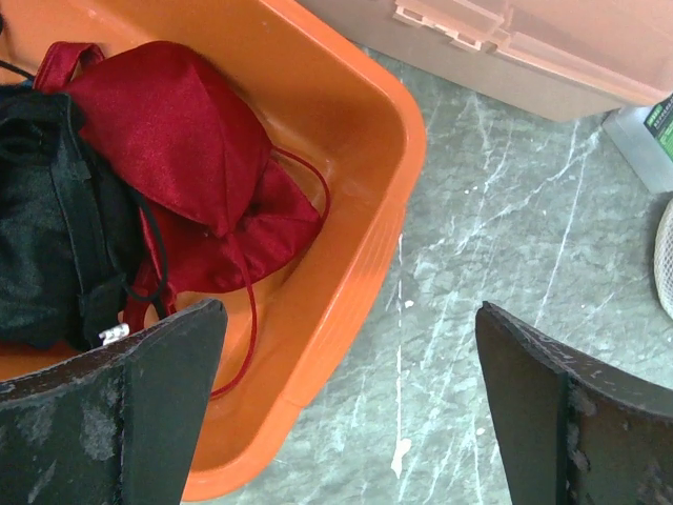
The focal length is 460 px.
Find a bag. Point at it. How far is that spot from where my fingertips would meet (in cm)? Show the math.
Where the fingertips would meet: at (348, 308), depth ≈ 14.9 cm
Bag: at (35, 249), depth ≈ 23.0 cm
Ahead = object depth − fingertip depth = 23.0 − 14.9 = 8.1 cm
Right of the fingertips ≈ -16.3 cm
Down from the fingertips ≈ -2.0 cm
Straight-line distance = √(ahead² + right² + down²) = √(8.1² + (-16.3)² + (-2.0)²) = 18.3 cm
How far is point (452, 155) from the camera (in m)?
0.43
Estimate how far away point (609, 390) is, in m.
0.08
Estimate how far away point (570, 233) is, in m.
0.47
